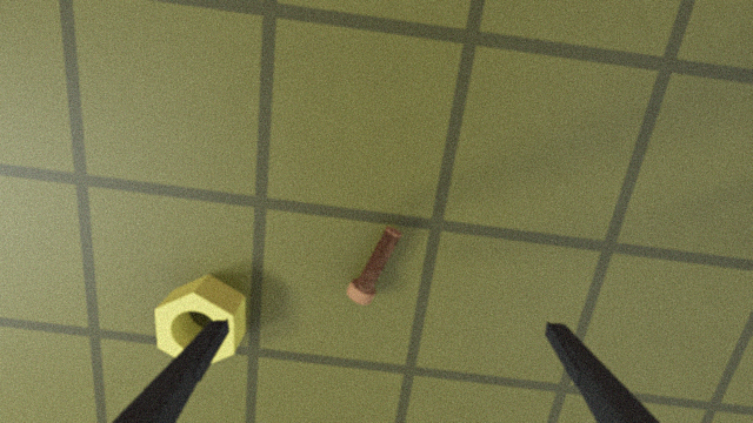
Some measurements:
Side of the point at (630, 300) with respect to the end effector: left or right? Tell me briefly.
I'm going with right.
wrist view, fingers at the point at (599, 1), up or down? Tell me briefly.
Move the hand up.
The nut, left or right of the fingertips, and how much? A rough figure will do. Tell me briefly.
Something like 0.06 metres left.
For the fingertips to meet the bolt, what sideways, vertical and forward/back shift is required? A rough figure will do. Tell me briefly.
To get to the bolt: 0.00 metres left, 0.00 metres up and 0.03 metres forward.
Moving forward 0.06 metres along where it's aimed, does the hand stay short of the nut?
No.
Point the gripper at the point at (202, 210): going by the camera picture, up or down? Tell me briefly.
Direction: up.
